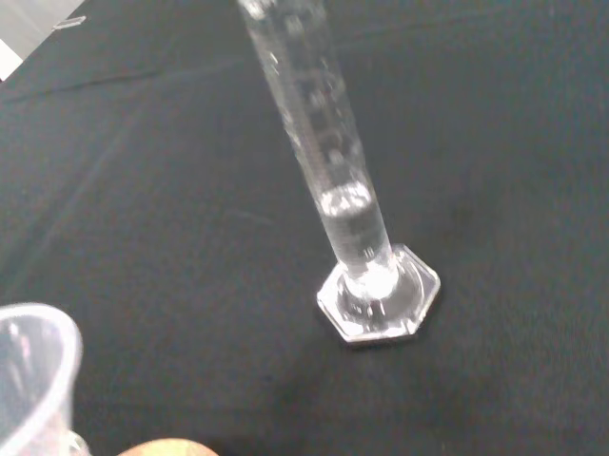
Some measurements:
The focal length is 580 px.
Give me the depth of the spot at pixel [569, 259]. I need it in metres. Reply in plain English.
0.282 m.
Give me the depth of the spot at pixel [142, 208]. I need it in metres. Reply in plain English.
0.417 m.
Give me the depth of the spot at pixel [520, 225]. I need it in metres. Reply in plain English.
0.305 m.
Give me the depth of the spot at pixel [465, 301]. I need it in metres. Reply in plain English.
0.282 m.
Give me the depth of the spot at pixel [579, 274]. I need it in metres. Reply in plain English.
0.275 m.
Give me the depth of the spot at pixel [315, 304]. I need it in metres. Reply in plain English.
0.308 m.
